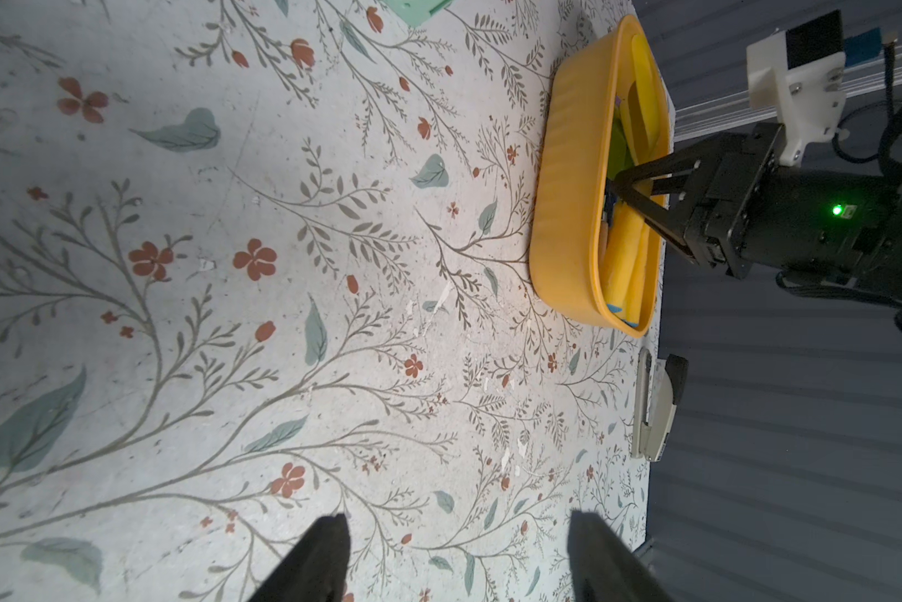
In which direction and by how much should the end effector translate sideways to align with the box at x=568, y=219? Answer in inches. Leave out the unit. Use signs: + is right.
3.5

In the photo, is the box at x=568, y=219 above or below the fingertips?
above

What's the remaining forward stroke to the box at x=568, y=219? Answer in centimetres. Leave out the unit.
22.4

